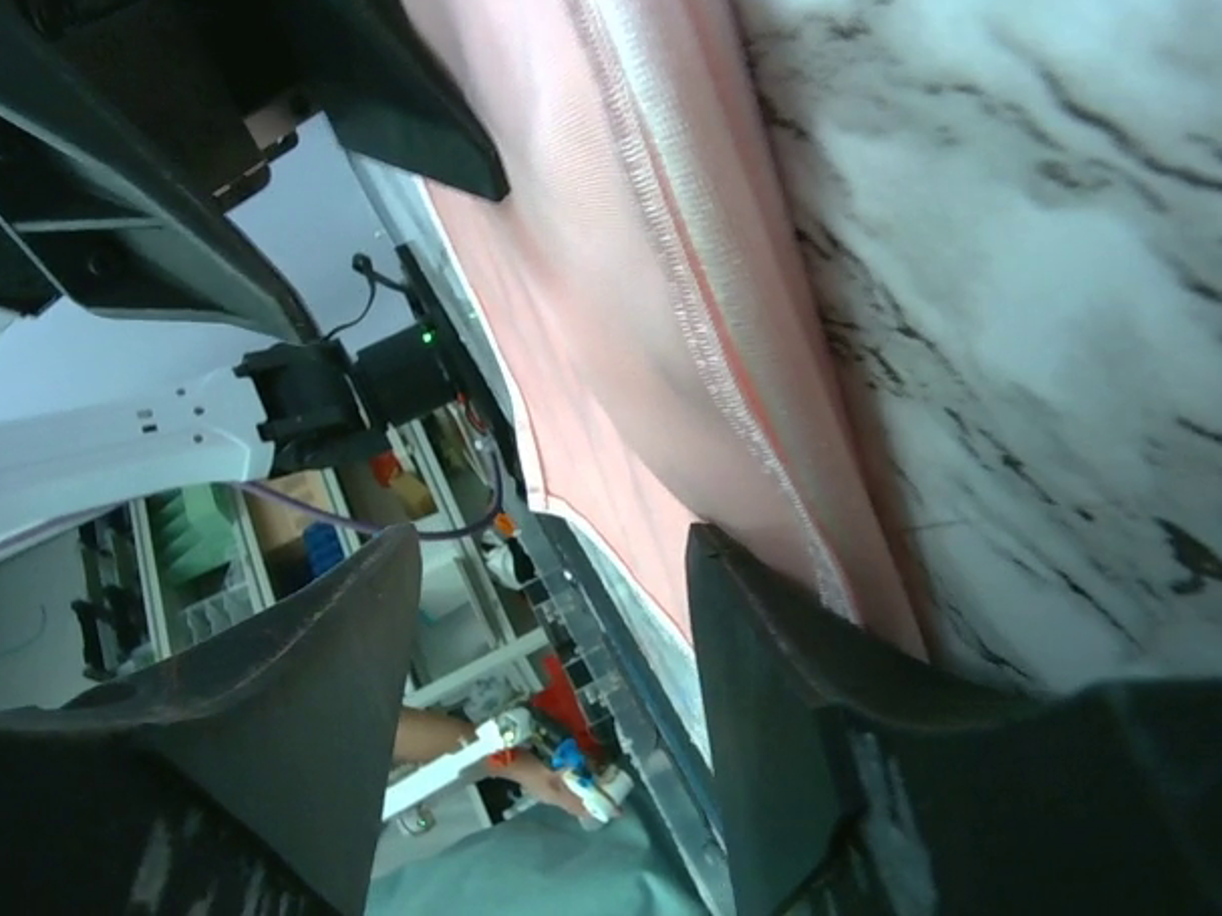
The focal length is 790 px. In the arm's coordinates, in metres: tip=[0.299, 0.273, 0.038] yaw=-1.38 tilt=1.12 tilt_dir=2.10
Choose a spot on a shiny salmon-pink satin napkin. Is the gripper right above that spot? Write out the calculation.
Shiny salmon-pink satin napkin: pixel (633, 276)
Where the gripper would land: (670, 481)
Gap right in the image ~ -0.020 m
Gap up in the image ~ 0.045 m
Image right, in the arm's axes = (cos(yaw), sin(yaw)) = (cos(-1.38), sin(-1.38)) = (0.190, -0.982)
Image up, in the arm's axes = (-sin(yaw), cos(yaw)) = (0.982, 0.190)
Move = gap right * image right + gap up * image up = -0.020 * (0.190, -0.982) + 0.045 * (0.982, 0.190) = (0.040, 0.028) m
Goal = tip + move = (0.299, 0.273) + (0.040, 0.028) = (0.339, 0.301) m
Length of the move = sqrt(0.040**2 + 0.028**2) = 0.049 m
Lined up (within 0.02 m)? 0.049 >= 0.02, so no
